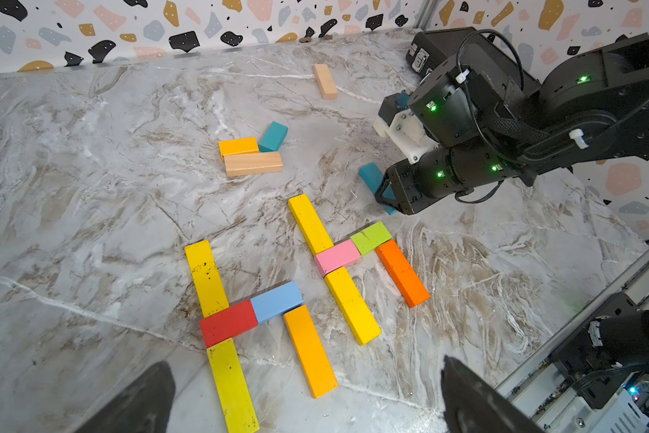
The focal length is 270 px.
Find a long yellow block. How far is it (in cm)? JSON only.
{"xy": [309, 223], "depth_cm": 38.8}
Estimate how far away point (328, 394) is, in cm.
30.5
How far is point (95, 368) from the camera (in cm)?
28.0
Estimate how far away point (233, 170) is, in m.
0.411
